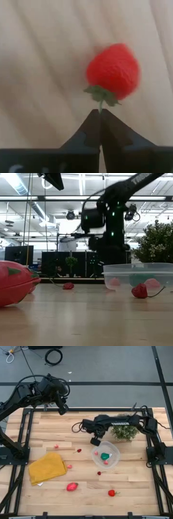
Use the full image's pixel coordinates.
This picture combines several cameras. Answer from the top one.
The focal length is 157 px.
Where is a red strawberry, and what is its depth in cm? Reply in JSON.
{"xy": [112, 69], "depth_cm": 11.4}
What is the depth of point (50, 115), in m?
0.136
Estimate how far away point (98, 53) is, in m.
0.129
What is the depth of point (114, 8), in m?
0.122
